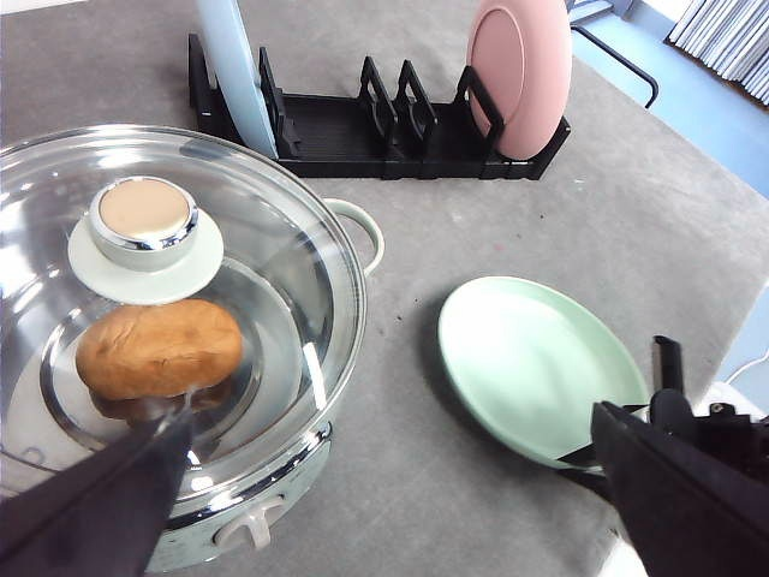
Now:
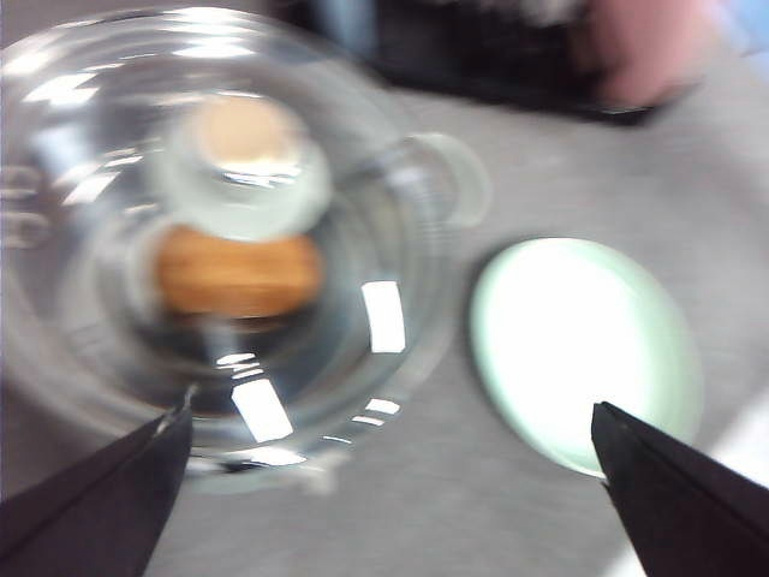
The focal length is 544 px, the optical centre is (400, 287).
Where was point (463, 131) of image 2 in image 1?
[376, 205]
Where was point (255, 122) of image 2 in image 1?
[147, 198]
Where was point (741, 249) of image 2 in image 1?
[653, 263]
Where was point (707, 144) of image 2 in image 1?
[600, 181]
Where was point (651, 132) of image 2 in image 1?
[548, 179]
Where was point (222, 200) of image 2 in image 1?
[126, 270]
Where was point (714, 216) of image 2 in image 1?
[621, 240]
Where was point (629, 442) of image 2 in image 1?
on the gripper
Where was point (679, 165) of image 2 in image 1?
[579, 202]
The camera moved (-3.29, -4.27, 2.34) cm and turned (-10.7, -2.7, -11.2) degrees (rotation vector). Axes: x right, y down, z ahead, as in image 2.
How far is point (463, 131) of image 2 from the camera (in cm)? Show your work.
In image 1: (376, 205)
Lens distortion: small
With the camera's turn undone = (376, 205) rotated by (10.7, 2.7, 11.2) degrees = (428, 97)
Disparity in x = 428 - 463 = -35 px
Pixels from centre = 428 - 400 = 28 px
Depth = (focal length * move right - pixels from centre * move ahead) / disparity = (544 * (-3.29) - 28 * 2.34) / (-35) = (-1789.76 - 65.52) / (-35) = -1855.28 / (-35) = 53.0 cm
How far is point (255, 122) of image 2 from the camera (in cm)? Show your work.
In image 1: (147, 198)
Lens distortion: small
With the camera's turn undone = (147, 198) rotated by (10.7, 2.7, 11.2) degrees = (197, 45)
Disparity in y = 45 - 122 = -77 px
Pixels from centre = 45 - 287 = -242 px
Depth = (focal length * move down - pixels from centre * move ahead) / disparity = (544 * (-4.27) - (-242) * 2.34) / (-77) = (-2322.88 - (-566.28)) / (-77) = -1756.6 / (-77) = 22.8 cm
